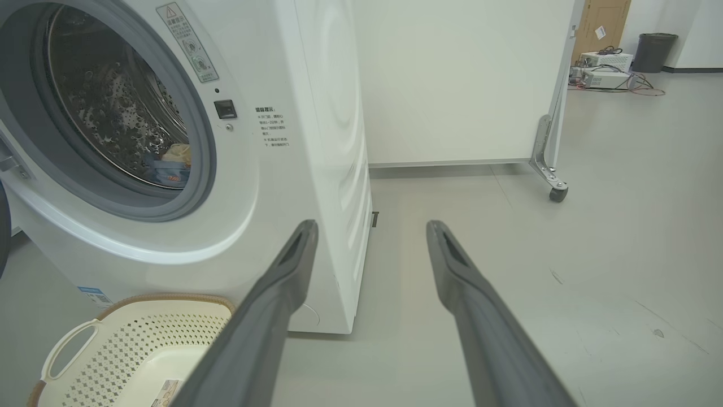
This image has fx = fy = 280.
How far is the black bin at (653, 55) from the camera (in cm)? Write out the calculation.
True span ≈ 26.5 cm
Edges: (649, 72), (659, 33)
Span in pixels = √((659 - 649)² + (72 - 33)²) = 40 px
Distance from the camera = focal length · true span / span in pixels = 280 · 26.5 / 40 = 185.5 cm
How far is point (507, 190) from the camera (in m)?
0.99
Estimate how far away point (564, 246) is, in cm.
73.9
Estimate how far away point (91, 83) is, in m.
0.57
